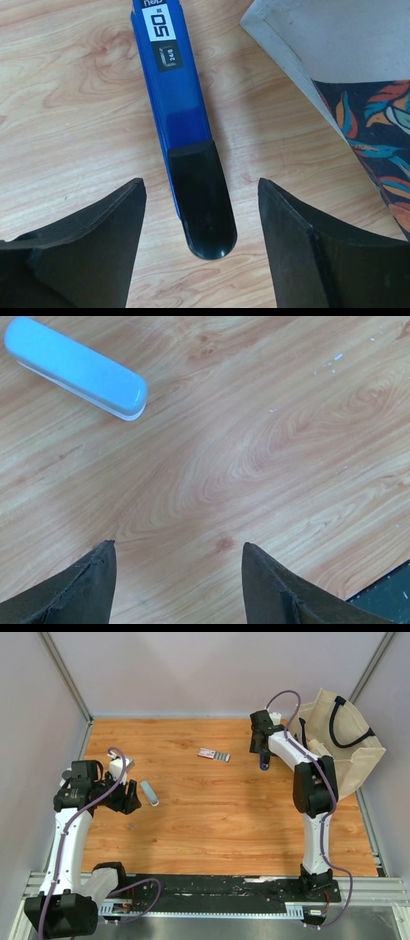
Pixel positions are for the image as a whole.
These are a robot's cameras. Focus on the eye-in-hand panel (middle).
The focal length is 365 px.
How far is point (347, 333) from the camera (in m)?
0.326
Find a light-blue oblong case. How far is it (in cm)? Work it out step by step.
Pixel: (75, 367)
Opposite edges: (6, 330), (145, 405)
Apparent size = sqrt((145 - 6)^2 + (405 - 330)^2) = 158 px
Real size ≈ 10.6 cm
Depth = focal length * real size / apparent size = 365 * 10.6 / 158 = 24.5 cm
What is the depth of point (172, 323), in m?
0.299
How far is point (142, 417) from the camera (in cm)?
30.4
